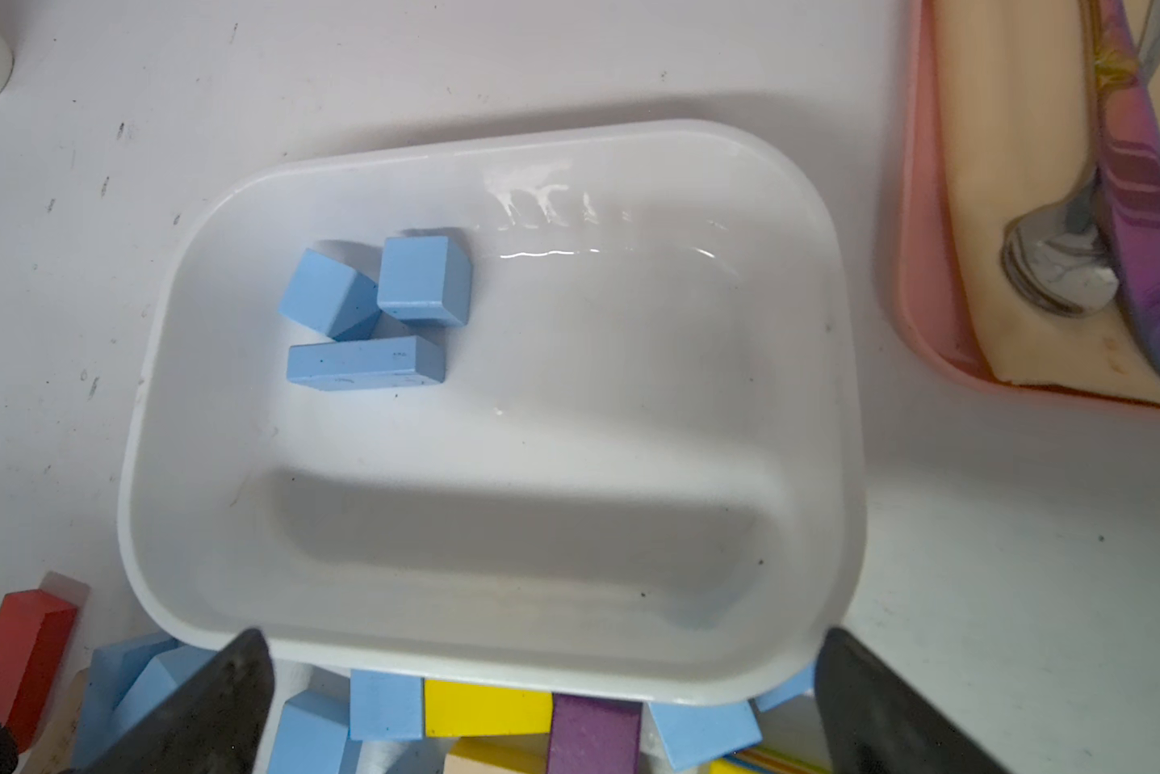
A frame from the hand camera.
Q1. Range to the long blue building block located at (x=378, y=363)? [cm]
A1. about 22.3 centimeters

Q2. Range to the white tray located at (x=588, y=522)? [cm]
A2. about 21.9 centimeters

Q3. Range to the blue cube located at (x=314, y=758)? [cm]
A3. about 20.9 centimeters

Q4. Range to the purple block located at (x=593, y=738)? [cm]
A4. about 17.8 centimeters

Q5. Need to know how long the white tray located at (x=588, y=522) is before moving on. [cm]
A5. about 24.4 centimeters

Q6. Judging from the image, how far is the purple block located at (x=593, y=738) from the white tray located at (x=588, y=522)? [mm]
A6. about 68 millimeters

